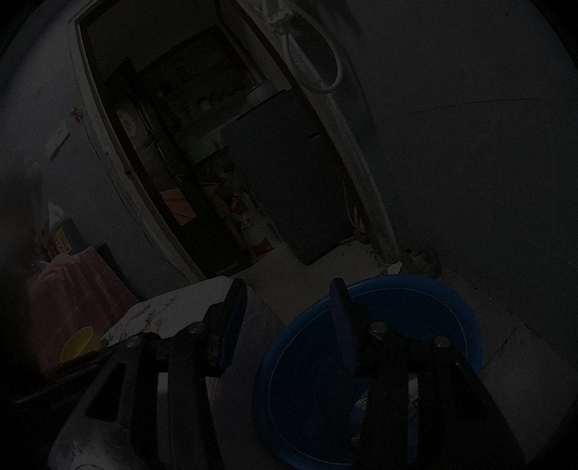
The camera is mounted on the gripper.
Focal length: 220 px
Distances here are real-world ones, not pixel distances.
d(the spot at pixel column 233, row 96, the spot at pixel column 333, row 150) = 1.396 meters
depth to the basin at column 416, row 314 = 0.255 meters
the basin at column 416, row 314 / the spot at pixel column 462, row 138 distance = 0.386 meters
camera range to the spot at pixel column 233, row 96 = 1.650 meters
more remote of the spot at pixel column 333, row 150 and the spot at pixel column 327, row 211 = The spot at pixel column 327, row 211
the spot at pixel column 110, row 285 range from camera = 0.550 meters
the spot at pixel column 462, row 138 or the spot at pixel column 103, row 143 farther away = The spot at pixel column 103, row 143
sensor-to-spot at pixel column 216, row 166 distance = 1.685 meters
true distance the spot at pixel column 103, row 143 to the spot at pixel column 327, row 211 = 1.065 meters
